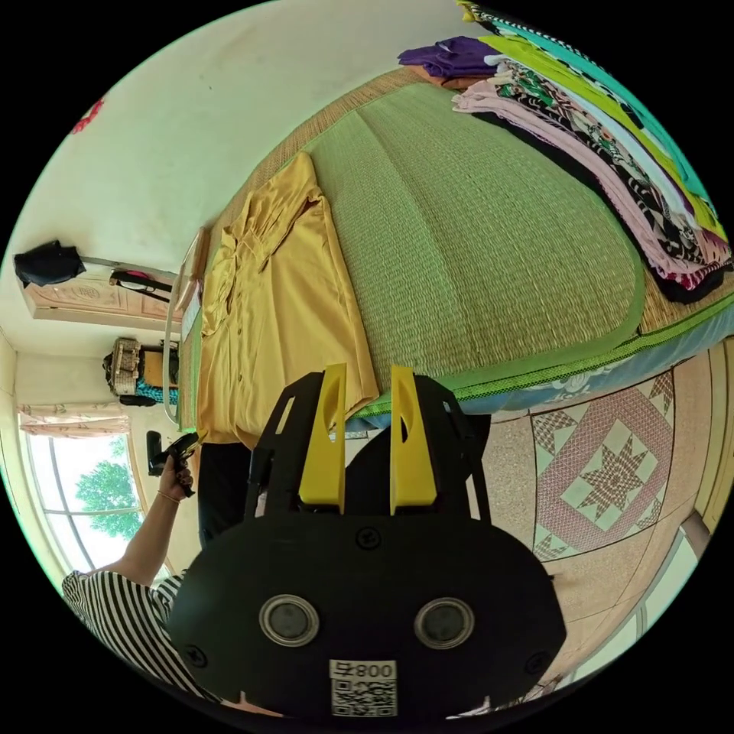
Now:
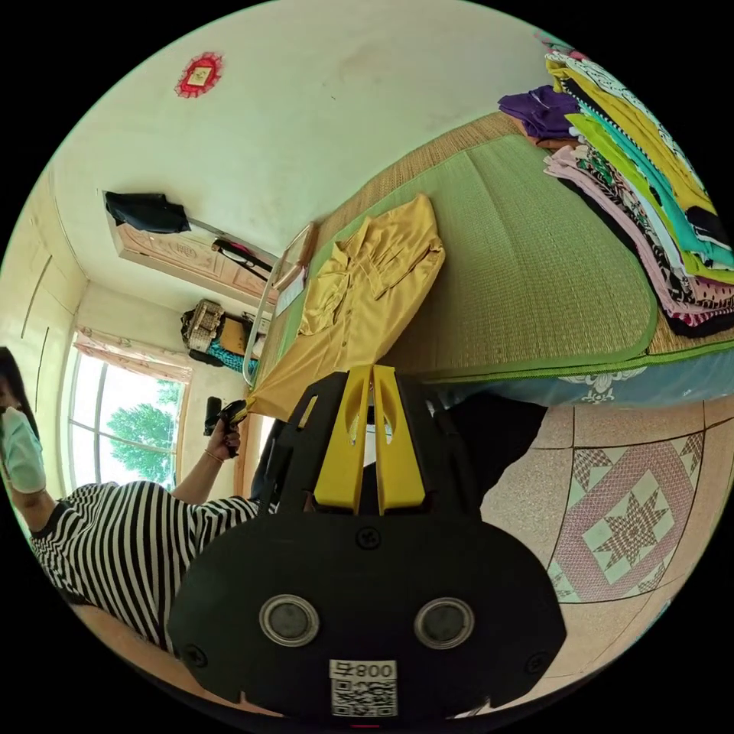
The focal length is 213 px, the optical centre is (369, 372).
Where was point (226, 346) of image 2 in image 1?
[152, 382]
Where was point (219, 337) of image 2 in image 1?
[142, 375]
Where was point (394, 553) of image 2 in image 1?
on the gripper
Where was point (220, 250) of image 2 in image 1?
[118, 282]
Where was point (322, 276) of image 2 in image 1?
[215, 267]
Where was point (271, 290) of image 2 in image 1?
[175, 309]
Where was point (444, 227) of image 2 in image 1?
[323, 174]
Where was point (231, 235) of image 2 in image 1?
[126, 264]
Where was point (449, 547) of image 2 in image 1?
on the gripper
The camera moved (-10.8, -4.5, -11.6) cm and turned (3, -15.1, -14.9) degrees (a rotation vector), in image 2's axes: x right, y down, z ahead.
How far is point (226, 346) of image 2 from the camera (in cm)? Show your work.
In image 1: (152, 382)
Lens distortion: too large to triangulate
Depth by eye ~ 294.8 cm
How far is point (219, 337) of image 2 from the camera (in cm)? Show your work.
In image 1: (142, 375)
Lens distortion: too large to triangulate
Depth by eye ~ 285.1 cm
